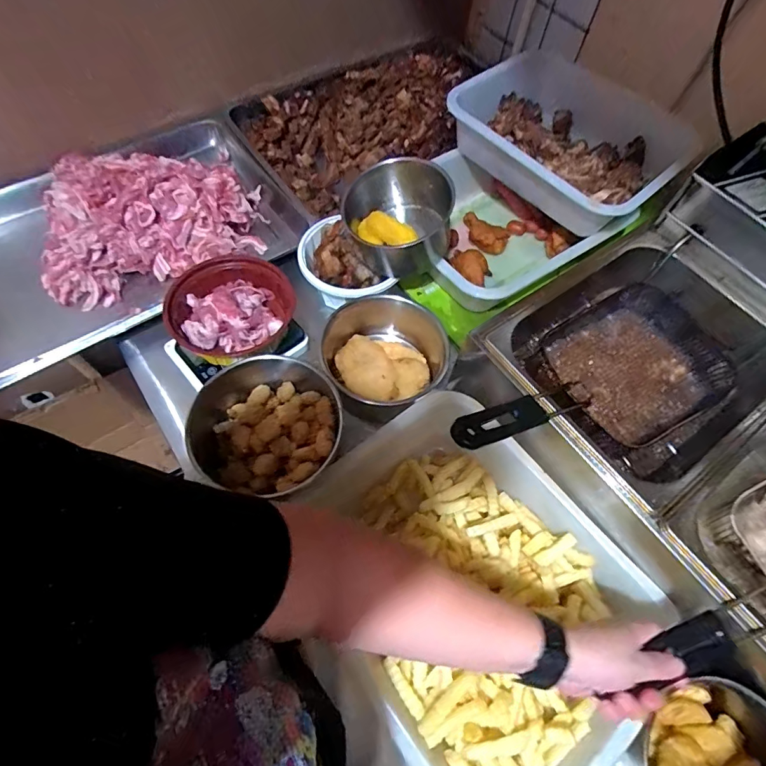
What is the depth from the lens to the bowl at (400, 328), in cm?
64.8
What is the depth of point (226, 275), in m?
0.63
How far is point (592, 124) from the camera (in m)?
0.68
